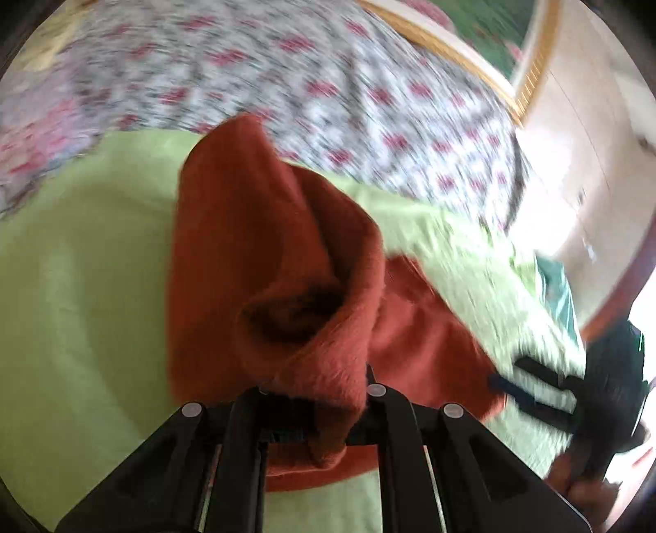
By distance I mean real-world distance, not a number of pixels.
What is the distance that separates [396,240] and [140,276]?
391 millimetres

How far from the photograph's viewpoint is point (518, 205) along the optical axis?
59.9cm

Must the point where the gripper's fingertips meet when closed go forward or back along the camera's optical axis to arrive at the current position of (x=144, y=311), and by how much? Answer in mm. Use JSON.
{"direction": "forward", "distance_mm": 49}

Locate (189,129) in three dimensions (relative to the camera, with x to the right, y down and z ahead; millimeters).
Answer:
(-247, -265, 362)

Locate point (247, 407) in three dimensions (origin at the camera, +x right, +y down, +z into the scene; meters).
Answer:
(-0.024, 0.043, 0.070)

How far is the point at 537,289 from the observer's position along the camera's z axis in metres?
0.599

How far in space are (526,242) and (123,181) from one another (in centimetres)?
112.1

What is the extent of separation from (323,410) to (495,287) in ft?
1.780

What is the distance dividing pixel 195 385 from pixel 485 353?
0.319 metres

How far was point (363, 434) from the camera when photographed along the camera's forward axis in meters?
0.067

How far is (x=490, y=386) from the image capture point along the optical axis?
0.764 ft

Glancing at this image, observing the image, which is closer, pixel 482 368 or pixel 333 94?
pixel 482 368

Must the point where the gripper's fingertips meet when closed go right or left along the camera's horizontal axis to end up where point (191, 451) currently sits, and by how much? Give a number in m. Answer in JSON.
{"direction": "left", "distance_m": 0.036}

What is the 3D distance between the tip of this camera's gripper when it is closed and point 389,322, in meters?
0.154

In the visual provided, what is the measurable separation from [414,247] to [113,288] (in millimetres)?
455

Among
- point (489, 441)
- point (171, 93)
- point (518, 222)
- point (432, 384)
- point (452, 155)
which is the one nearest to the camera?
point (489, 441)

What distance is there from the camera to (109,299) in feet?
0.550

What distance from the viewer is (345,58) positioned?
12.09 inches

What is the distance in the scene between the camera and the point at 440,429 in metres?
0.059

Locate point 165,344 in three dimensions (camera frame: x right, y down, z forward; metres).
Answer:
(-0.127, 0.057, 0.169)

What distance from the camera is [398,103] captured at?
0.386 metres

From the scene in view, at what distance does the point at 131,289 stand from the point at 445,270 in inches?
18.01

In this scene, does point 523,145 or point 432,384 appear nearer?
point 432,384

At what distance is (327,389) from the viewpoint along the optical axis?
0.228 feet

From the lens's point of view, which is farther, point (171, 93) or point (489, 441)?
point (171, 93)

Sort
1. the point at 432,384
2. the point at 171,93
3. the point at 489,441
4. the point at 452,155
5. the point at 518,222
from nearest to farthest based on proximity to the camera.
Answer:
the point at 489,441, the point at 432,384, the point at 171,93, the point at 452,155, the point at 518,222

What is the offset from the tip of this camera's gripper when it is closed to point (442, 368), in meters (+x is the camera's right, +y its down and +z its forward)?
(0.134, 0.072, 0.117)
